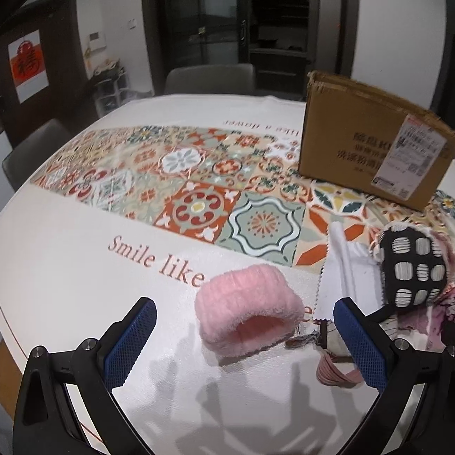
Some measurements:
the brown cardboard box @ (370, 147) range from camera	9.3 in
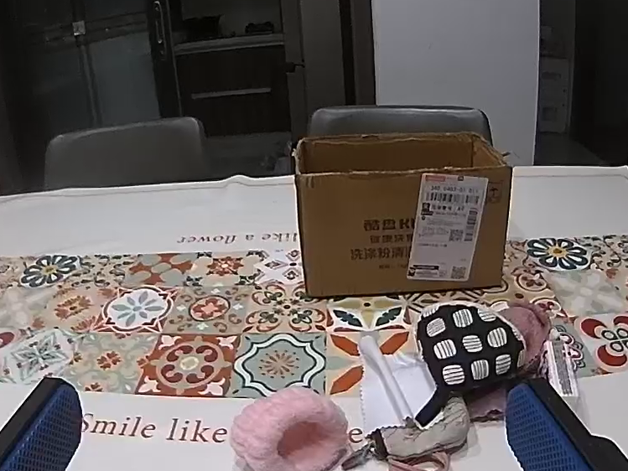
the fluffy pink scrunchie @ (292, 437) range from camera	14.1 in
